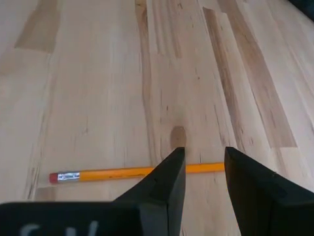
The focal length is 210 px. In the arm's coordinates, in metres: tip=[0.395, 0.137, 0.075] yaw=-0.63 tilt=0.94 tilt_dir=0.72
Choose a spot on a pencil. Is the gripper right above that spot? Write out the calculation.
Pencil: at (115, 173)
Spot straight below the gripper: (171, 190)
Gap right in the picture ≈ -0.047 m
Gap up in the picture ≈ 0.008 m
Picture right, in the arm's axes = (cos(yaw), sin(yaw)) = (cos(-0.63), sin(-0.63)) = (0.808, -0.589)
Picture up, in the arm's axes = (-sin(yaw), cos(yaw)) = (0.589, 0.808)
Move = gap right * picture right + gap up * picture up = -0.047 * (0.808, -0.589) + 0.008 * (0.589, 0.808) = (-0.033, 0.034) m
New position = tip + move = (0.395, 0.137) + (-0.033, 0.034) = (0.362, 0.171) m
Length of the move = sqrt((-0.033)^2 + 0.034^2) = 0.047 m
Lined up (within 0.02 m)? 0.047 >= 0.02, so no
